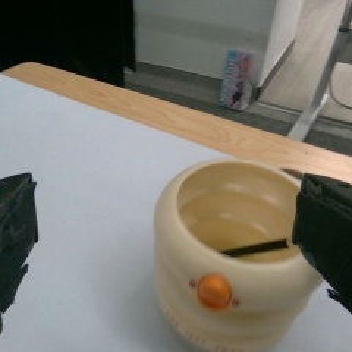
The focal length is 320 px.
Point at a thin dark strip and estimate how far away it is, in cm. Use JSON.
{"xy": [254, 247], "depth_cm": 24.0}
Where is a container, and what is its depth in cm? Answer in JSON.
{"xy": [233, 292], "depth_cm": 15.4}
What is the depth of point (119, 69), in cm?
143.8
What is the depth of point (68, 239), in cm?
29.1
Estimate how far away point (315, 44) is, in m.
2.193
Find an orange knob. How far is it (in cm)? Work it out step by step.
Location: (215, 291)
Edges: (197, 291), (230, 291)
Span in pixels = 230 - 197 = 33 px
Real span ≈ 1.7 cm
Depth = focal length · real span / span in pixels = 320 · 1.7 / 33 = 16.5 cm
